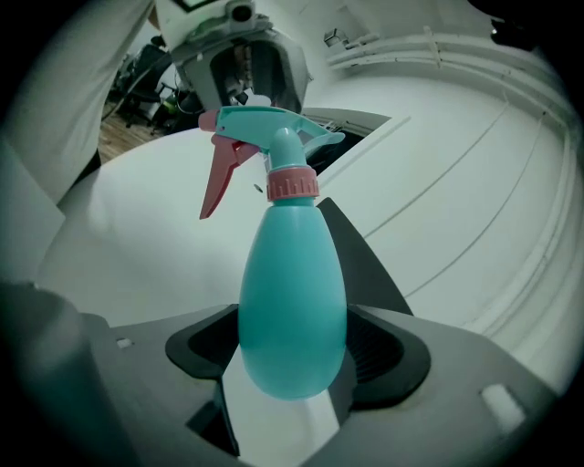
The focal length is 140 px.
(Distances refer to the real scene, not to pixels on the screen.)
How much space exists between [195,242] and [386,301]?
42.8 cm

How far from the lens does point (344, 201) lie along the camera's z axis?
759mm

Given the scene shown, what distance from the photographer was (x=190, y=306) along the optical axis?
182mm

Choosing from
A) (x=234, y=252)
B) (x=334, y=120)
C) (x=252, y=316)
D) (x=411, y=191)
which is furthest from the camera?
(x=334, y=120)

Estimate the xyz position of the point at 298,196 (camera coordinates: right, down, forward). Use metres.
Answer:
(0.004, -0.023, 0.084)

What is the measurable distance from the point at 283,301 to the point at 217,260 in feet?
0.878

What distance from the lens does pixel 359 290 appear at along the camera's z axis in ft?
0.933

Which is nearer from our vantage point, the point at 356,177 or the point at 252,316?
the point at 252,316

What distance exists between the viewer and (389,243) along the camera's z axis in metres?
0.516

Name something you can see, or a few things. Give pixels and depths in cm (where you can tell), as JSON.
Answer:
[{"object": "pink collar", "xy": [293, 185], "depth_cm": 8.3}, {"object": "pink trigger", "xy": [216, 178]}, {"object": "spray bottle", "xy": [293, 310], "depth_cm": 7.0}]

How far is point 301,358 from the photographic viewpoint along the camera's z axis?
2.52 inches

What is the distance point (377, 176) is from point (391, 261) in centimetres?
48.2

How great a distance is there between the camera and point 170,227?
0.233 metres

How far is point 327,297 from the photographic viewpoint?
0.251 ft

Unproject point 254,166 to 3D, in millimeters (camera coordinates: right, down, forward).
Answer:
(-288, -506, 971)

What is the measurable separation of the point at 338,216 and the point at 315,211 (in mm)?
357

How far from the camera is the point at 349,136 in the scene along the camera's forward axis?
4.488ft

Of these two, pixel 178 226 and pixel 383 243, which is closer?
pixel 178 226
